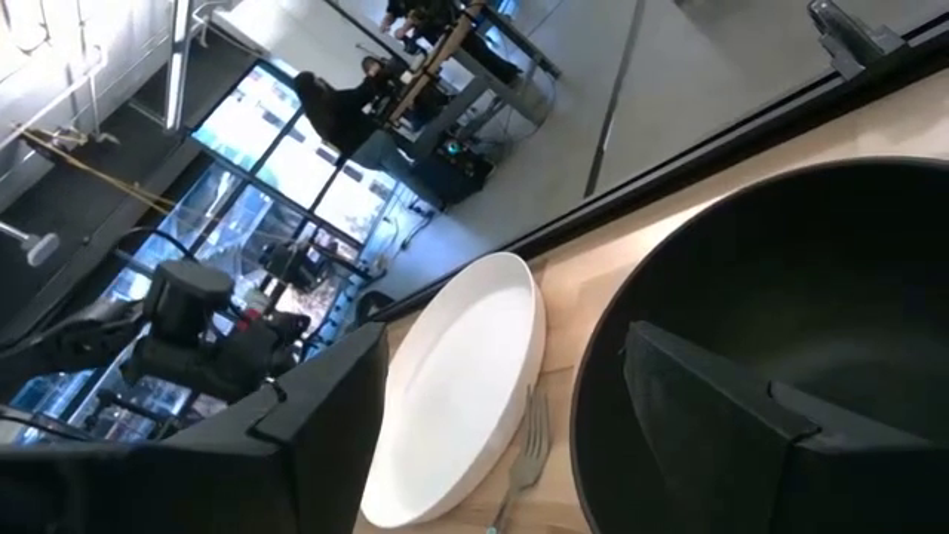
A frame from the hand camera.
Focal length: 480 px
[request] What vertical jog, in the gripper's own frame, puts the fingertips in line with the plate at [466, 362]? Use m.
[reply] 0.196 meters down.
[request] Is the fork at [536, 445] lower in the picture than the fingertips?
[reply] Yes.
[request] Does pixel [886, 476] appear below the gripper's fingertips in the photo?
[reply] Yes.
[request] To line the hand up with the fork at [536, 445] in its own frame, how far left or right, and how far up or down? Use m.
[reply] 0.032 meters right, 0.170 meters down.
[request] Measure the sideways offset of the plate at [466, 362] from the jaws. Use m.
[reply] 0.017 meters left.
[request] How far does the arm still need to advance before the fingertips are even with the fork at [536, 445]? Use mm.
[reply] 164 millimeters.
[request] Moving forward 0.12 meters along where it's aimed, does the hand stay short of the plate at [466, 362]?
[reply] Yes.
